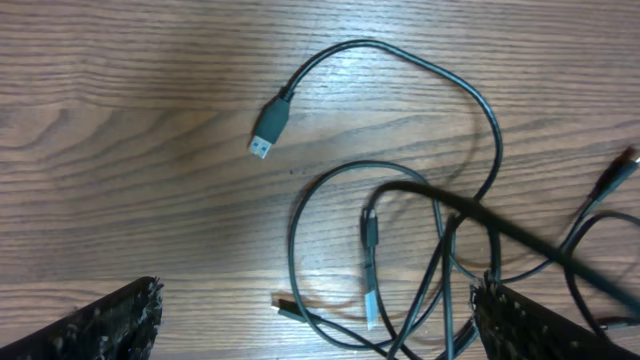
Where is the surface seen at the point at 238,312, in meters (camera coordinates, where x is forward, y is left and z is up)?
(0.254, 0.065, -0.104)

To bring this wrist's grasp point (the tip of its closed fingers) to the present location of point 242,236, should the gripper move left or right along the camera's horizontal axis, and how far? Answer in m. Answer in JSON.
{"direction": "left", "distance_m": 0.056}

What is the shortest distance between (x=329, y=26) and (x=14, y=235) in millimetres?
248

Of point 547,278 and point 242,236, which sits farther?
point 547,278

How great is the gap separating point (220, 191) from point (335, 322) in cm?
14.4

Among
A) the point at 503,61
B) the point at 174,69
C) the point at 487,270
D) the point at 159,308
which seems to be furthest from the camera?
the point at 487,270

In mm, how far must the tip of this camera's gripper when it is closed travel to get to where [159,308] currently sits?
48

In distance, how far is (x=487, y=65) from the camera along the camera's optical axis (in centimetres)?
21.9

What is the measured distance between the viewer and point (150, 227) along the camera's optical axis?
0.225 metres

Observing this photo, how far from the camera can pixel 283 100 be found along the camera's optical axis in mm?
201

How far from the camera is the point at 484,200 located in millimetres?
251

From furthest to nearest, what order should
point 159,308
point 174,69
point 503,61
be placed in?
1. point 503,61
2. point 174,69
3. point 159,308

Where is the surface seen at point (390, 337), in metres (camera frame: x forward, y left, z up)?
(0.280, -0.060, -0.136)

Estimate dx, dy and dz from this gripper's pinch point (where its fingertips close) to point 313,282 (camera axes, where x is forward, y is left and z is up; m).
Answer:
(0.159, 0.005, -0.046)

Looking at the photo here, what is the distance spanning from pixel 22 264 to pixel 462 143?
0.319 meters

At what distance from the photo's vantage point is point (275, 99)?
0.687 feet

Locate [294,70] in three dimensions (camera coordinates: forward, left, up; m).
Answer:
(0.206, 0.017, 0.070)

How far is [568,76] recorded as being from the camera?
0.229 meters

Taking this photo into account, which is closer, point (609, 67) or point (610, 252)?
point (609, 67)

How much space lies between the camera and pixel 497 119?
0.761 feet

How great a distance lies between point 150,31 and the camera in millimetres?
189

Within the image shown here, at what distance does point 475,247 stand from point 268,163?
0.587ft

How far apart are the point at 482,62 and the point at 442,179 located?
0.084 metres

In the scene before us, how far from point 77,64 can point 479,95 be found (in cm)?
25.0

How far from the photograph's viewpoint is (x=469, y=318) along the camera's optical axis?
28.5 centimetres

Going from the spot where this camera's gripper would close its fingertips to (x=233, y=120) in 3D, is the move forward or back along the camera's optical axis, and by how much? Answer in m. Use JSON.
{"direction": "forward", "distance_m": 0.115}

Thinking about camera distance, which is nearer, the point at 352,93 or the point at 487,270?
the point at 352,93
